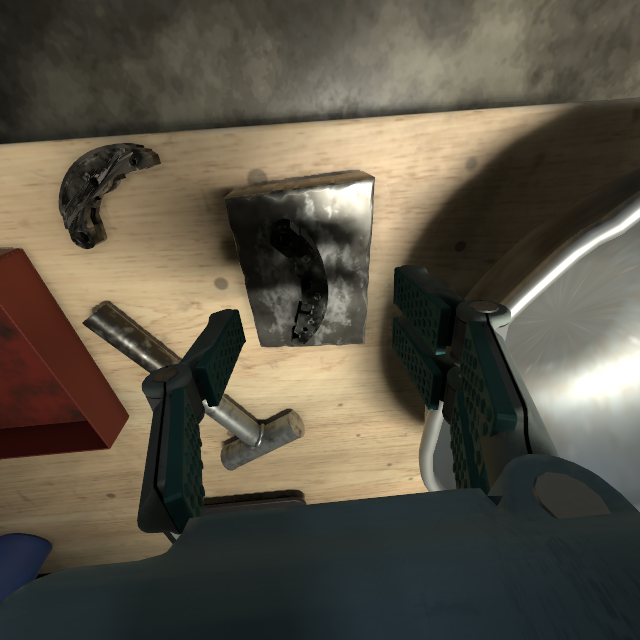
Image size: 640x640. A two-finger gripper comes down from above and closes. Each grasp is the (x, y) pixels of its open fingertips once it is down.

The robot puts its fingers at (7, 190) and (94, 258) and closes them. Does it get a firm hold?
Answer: No

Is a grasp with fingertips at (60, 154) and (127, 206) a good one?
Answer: Yes

